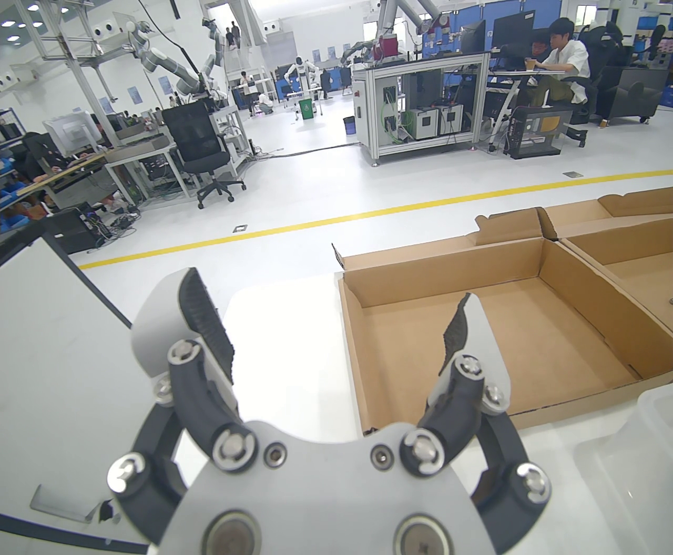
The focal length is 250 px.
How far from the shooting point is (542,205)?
178.9 centimetres

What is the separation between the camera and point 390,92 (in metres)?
2.59

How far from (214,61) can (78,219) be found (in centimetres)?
286.4

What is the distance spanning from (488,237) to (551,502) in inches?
17.96

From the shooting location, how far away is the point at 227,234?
2.29m

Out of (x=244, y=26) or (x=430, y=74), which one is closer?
(x=430, y=74)

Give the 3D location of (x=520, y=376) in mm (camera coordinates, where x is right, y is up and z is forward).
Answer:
(221, -109, 279)

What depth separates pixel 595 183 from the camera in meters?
1.91

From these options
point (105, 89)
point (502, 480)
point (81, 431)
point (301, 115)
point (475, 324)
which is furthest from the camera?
point (301, 115)

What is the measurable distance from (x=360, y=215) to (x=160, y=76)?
13.610 ft

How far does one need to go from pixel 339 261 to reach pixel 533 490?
0.36 metres

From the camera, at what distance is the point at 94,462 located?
1.175ft

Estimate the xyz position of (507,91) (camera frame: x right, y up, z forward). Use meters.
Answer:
(1.870, 1.992, 2.456)

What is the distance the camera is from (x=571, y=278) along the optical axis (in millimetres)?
329

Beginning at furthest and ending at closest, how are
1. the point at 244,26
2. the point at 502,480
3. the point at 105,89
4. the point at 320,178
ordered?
the point at 244,26 > the point at 105,89 > the point at 320,178 > the point at 502,480

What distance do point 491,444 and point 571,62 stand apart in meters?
3.78

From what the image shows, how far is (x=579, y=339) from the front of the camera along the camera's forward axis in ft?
0.97

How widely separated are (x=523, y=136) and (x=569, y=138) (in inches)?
37.04

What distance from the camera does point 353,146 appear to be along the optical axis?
11.802 feet

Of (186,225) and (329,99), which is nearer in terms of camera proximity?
(186,225)

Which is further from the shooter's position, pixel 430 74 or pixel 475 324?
pixel 430 74

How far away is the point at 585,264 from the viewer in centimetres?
30.4

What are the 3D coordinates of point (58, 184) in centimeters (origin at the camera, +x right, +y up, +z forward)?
(-314.4, 113.0, 268.6)
